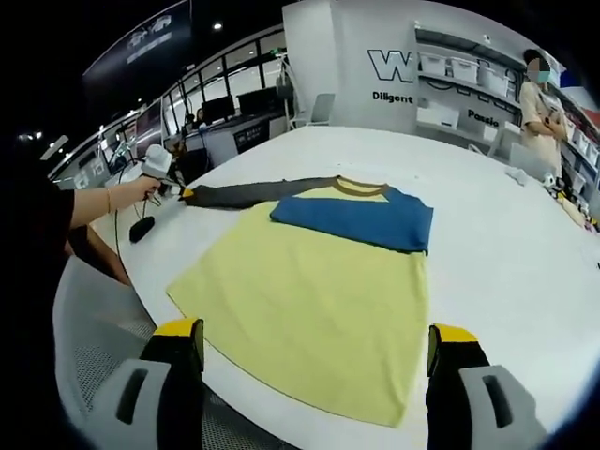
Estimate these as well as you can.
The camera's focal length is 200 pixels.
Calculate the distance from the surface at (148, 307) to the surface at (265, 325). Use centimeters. 22.5
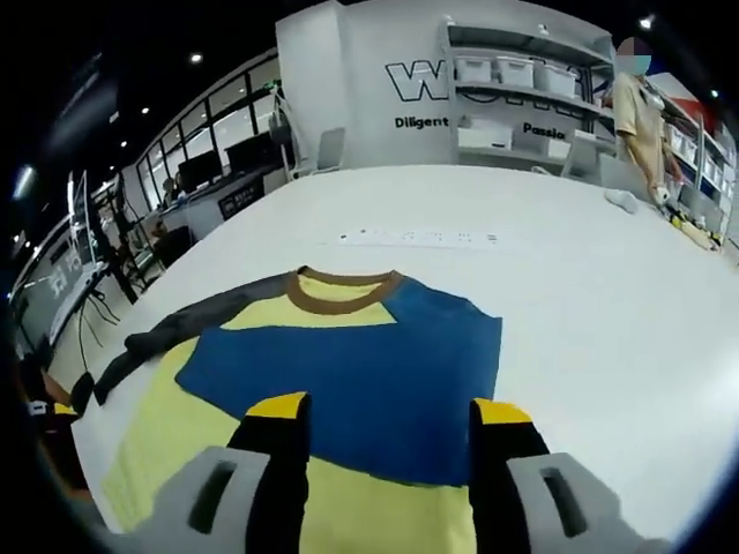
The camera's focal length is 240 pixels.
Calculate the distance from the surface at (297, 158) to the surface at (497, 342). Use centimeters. 251.1
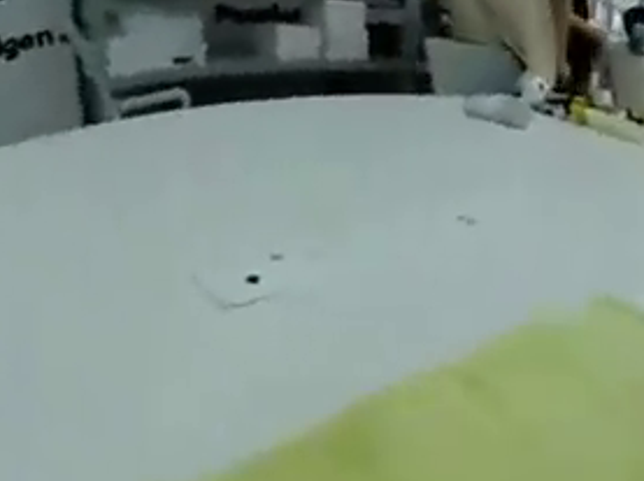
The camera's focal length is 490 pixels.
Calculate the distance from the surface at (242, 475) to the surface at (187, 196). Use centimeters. 33.6
